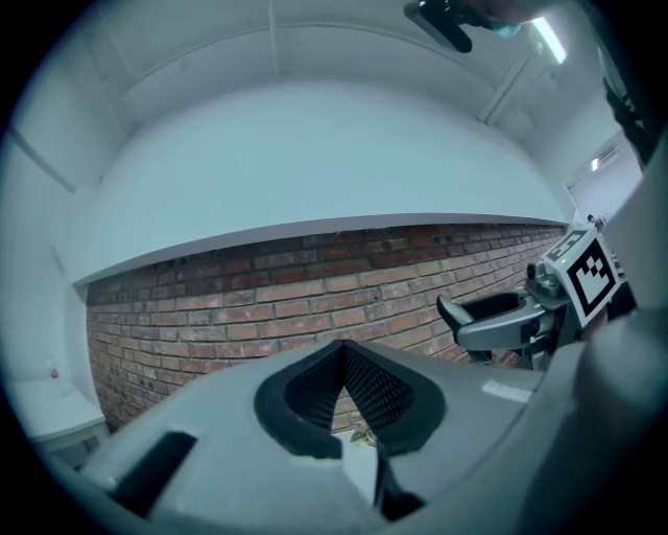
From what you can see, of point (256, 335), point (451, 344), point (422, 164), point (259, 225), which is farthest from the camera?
point (422, 164)

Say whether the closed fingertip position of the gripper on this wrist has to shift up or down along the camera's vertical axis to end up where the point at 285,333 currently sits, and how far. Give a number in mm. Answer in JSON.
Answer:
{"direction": "down", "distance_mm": 166}

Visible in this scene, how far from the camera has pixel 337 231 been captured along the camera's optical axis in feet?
1.745

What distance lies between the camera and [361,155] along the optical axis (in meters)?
0.526

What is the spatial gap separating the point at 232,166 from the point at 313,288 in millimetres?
548

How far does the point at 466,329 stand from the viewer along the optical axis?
129mm

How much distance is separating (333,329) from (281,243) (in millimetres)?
351

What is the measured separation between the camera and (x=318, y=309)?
1.653 ft

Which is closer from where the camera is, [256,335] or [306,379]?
[306,379]

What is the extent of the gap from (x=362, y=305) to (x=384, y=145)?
25.89 inches

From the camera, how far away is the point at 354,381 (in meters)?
0.088

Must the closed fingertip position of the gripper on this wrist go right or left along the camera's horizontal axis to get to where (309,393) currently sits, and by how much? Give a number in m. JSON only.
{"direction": "left", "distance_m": 0.022}

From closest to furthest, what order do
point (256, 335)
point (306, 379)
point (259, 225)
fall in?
point (306, 379) < point (259, 225) < point (256, 335)

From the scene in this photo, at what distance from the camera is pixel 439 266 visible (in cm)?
59.0

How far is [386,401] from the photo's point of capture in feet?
0.201

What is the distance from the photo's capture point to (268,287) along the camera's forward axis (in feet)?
1.667

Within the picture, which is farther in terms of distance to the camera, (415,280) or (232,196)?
(415,280)

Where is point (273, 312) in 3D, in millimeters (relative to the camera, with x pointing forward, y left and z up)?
(487, 208, -156)

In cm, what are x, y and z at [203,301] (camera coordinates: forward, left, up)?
(46.9, 49.2, -13.1)

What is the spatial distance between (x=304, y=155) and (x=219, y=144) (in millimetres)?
425

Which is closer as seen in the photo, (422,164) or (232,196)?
(232,196)

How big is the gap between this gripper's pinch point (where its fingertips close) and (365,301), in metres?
0.431

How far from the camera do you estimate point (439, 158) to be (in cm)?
58.9

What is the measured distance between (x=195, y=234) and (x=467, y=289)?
1047mm

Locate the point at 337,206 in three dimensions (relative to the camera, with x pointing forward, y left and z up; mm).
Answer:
(451, -2, 177)

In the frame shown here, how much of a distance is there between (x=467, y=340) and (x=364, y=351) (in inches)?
4.88

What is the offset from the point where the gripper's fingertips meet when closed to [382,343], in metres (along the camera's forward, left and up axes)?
(0.378, -0.145, -0.207)
